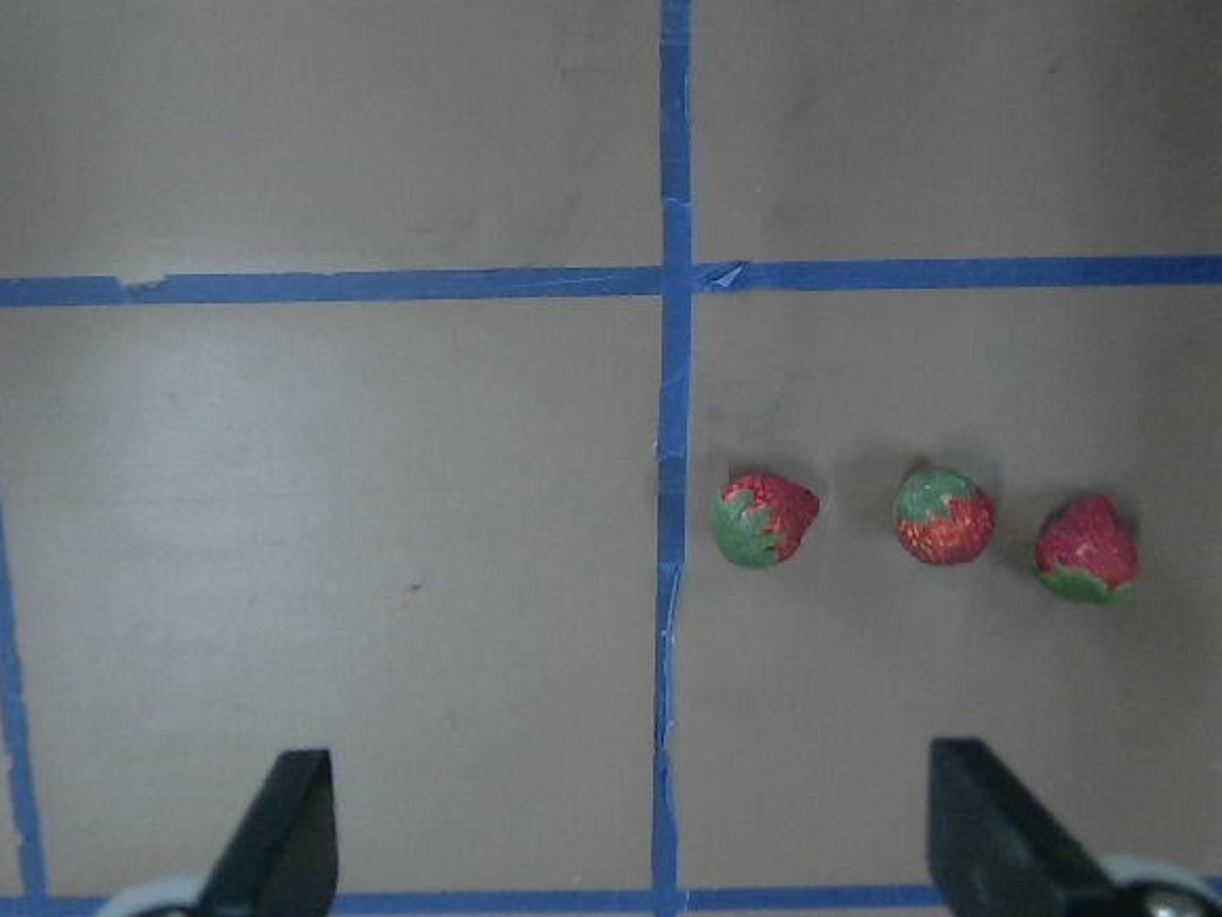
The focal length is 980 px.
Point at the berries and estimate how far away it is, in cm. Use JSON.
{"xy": [944, 517], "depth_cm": 31.9}
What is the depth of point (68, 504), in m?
0.346
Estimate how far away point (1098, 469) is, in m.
0.345
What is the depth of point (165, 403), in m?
0.339
